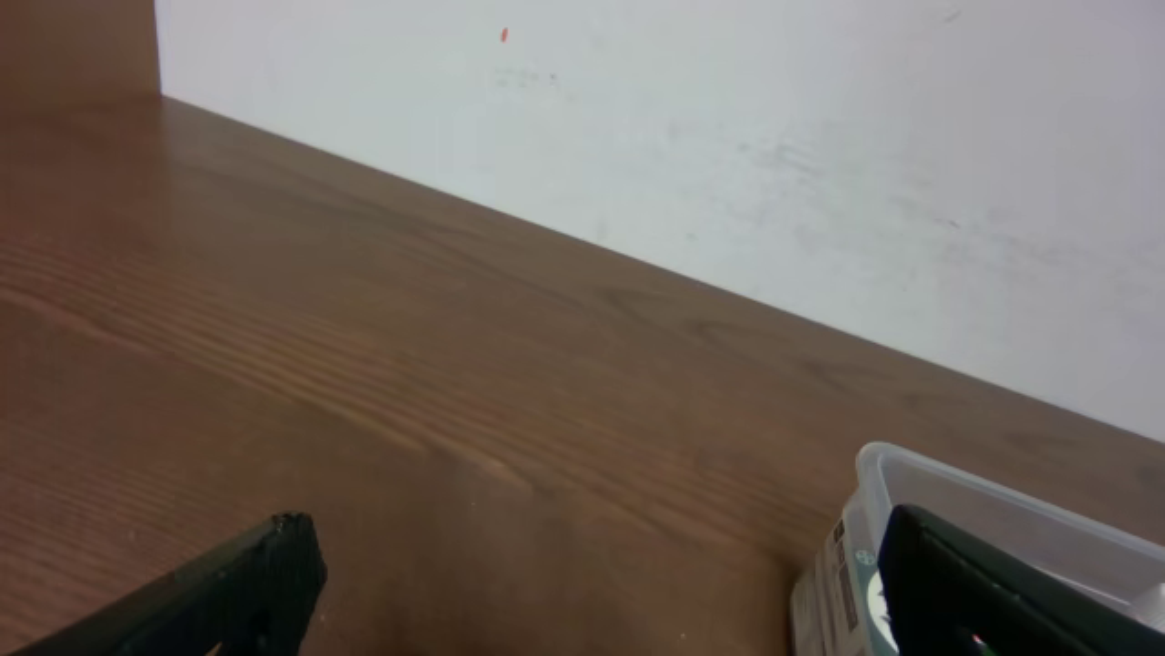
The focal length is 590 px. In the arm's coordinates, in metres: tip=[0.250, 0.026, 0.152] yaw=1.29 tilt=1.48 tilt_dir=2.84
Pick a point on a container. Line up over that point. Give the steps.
Container: pixel (1078, 549)
Spot straight below the gripper: below the picture
Gap right in the picture ≈ 0.273 m
Gap up in the picture ≈ 0.122 m
Picture right, in the arm's axes = (cos(yaw), sin(yaw)) = (cos(1.29), sin(1.29)) = (0.277, 0.961)
Picture up, in the arm's axes = (-sin(yaw), cos(yaw)) = (-0.961, 0.277)
Move = gap right · picture right + gap up · picture up = 0.273 · (0.277, 0.961) + 0.122 · (-0.961, 0.277) = (-0.042, 0.296) m
New position = tip + move = (0.250, 0.026) + (-0.042, 0.296) = (0.208, 0.322) m
Length of the move = √((-0.042)² + 0.296²) = 0.299 m
Lined up already (within 0.02 m)? 0.299 ≥ 0.02, so no
